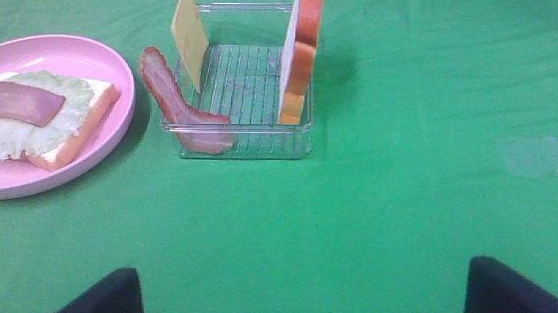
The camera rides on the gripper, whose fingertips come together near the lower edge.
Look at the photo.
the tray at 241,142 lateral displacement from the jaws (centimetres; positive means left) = 4.5
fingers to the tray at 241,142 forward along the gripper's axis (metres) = 0.332
